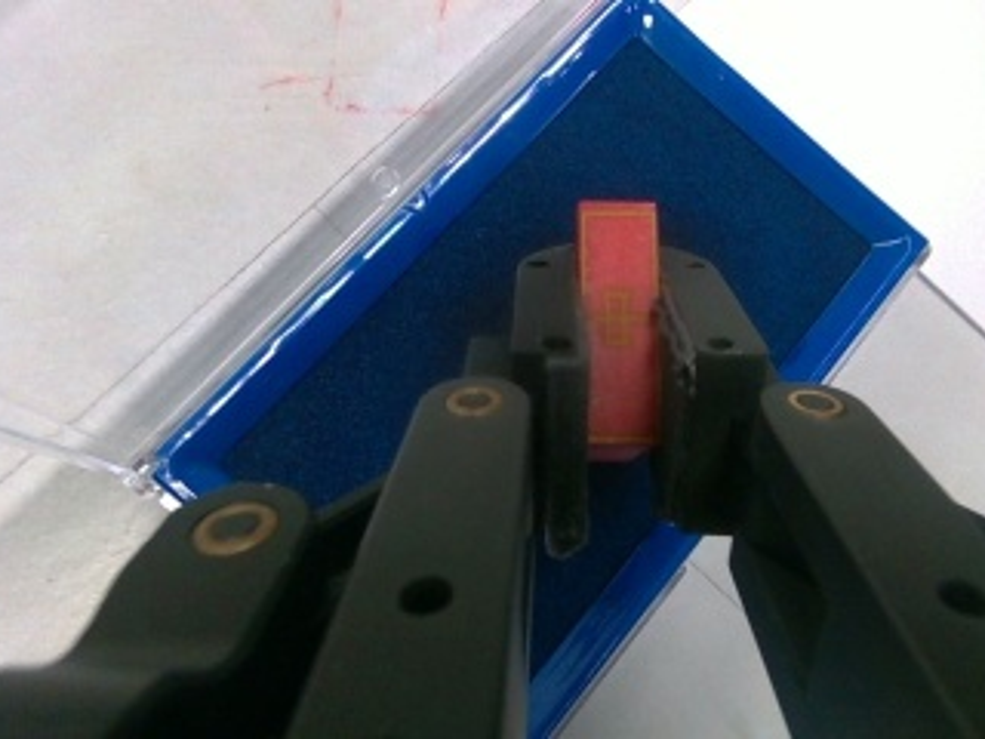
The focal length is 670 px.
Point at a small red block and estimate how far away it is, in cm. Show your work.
Position in the image: (614, 223)
Edges: (618, 201), (618, 460)
Span in the image = 460 − 201 = 259 px
Actual span ≈ 4.1 cm
Distance = focal length × actual span ÷ span in the image = 670 × 4.1 ÷ 259 = 10.6 cm
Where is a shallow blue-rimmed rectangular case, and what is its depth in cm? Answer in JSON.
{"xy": [632, 121], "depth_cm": 13.5}
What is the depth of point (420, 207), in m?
0.12
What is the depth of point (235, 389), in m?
0.12
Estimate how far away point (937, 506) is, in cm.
6.4
